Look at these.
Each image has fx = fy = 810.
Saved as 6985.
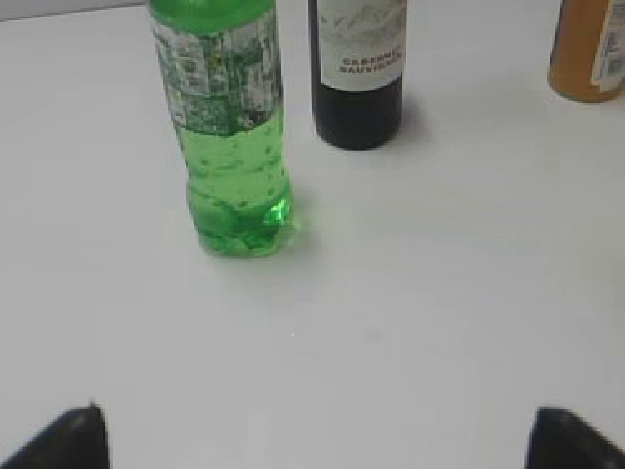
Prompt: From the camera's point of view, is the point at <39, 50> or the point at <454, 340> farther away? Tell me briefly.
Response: The point at <39, 50> is farther.

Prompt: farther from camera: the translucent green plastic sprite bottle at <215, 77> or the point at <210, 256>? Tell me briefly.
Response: The point at <210, 256> is the more distant one.

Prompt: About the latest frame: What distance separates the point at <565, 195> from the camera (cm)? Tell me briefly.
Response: I'd estimate 53.1 cm.

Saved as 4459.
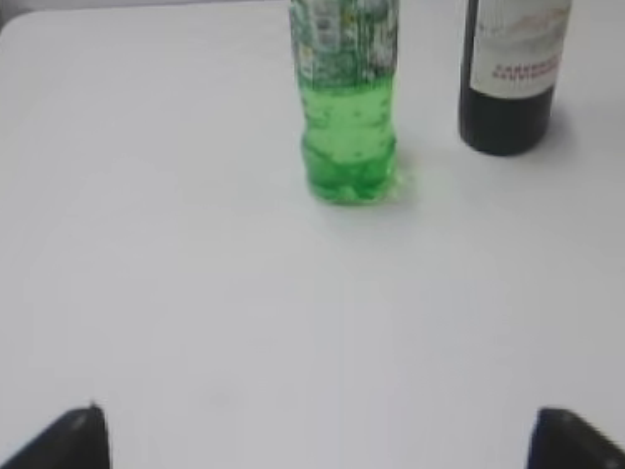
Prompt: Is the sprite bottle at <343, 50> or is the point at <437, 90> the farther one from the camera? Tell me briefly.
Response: It's the point at <437, 90>.

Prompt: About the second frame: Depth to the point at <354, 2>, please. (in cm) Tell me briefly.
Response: The camera is 41.9 cm from the point at <354, 2>.

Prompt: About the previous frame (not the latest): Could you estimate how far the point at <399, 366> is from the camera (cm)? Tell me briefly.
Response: 43.6 cm, roughly.

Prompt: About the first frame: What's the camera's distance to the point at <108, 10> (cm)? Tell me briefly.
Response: Somewhere near 70.6 cm.

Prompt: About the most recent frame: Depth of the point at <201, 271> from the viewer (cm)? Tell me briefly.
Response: The point at <201, 271> sits about 49.9 cm away.

